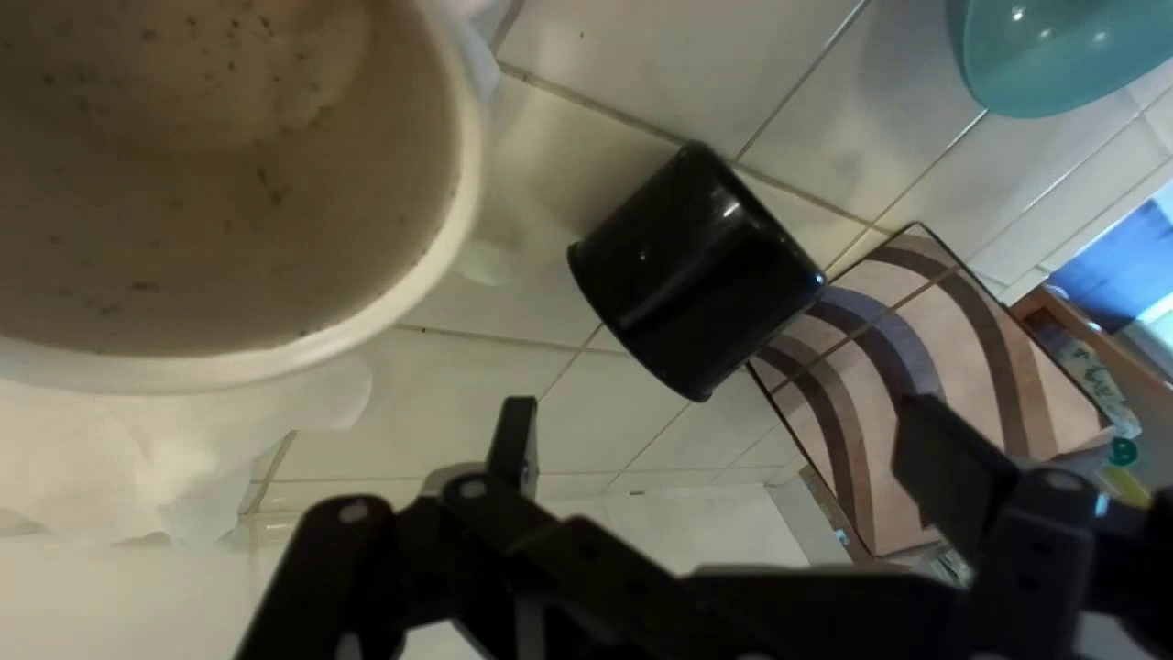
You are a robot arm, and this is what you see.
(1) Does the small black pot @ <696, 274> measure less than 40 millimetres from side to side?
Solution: No
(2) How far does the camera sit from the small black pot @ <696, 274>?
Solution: It's about 8.2 inches away.
